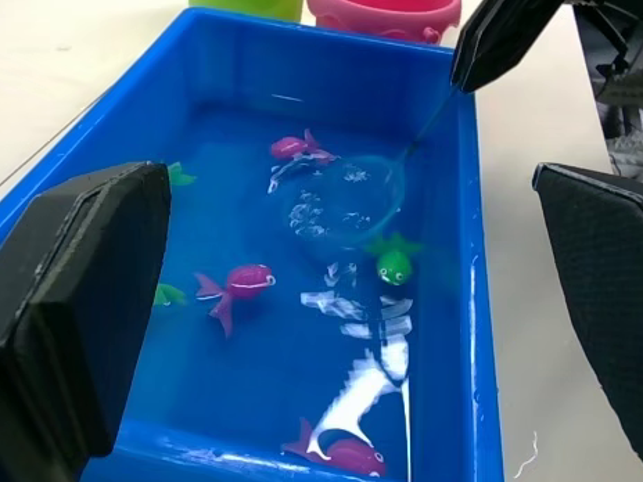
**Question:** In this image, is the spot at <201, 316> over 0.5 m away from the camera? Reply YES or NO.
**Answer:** NO

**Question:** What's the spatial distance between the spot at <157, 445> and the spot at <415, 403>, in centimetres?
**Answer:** Around 11.8 cm.

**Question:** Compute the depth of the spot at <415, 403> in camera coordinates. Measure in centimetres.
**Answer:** The depth is 23.1 cm.

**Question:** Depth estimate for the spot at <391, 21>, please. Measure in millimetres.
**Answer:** Around 327 mm.

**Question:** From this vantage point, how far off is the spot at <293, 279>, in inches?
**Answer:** 10.7 in from the camera.

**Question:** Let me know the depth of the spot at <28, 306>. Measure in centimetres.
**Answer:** Roughly 5.6 cm.

